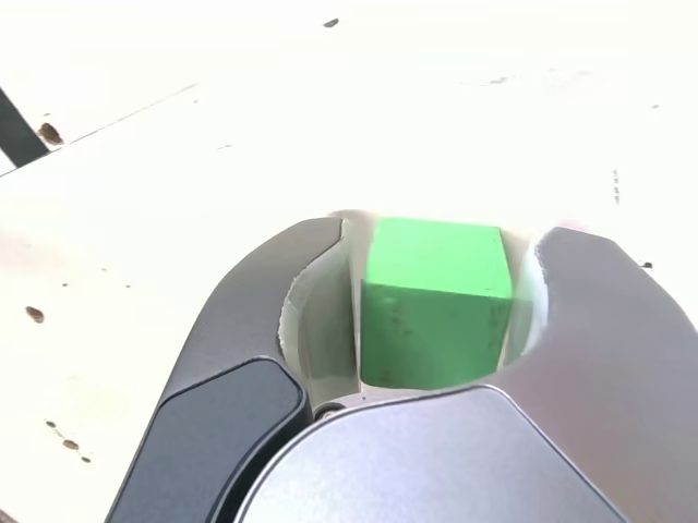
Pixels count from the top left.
When you look at this picture and think about how far things are from the camera, which would you say is nearer, the point at (x=325, y=163) or the green cube at (x=437, y=293)?
The green cube at (x=437, y=293) is nearer.

i need the depth for the point at (x=120, y=194)
(Unit: mm)
About 163 millimetres from the camera.

Is the point at (x=105, y=207) nearer to the camera than the point at (x=651, y=57), or the other way round?
Pretty sure it's the point at (x=651, y=57).

How far does the point at (x=313, y=73) lie from the point of view of this shot in mm?
It's 126 millimetres away.

The point at (x=124, y=321) and the point at (x=418, y=102): which of them is farther from the lens?
The point at (x=124, y=321), by depth.

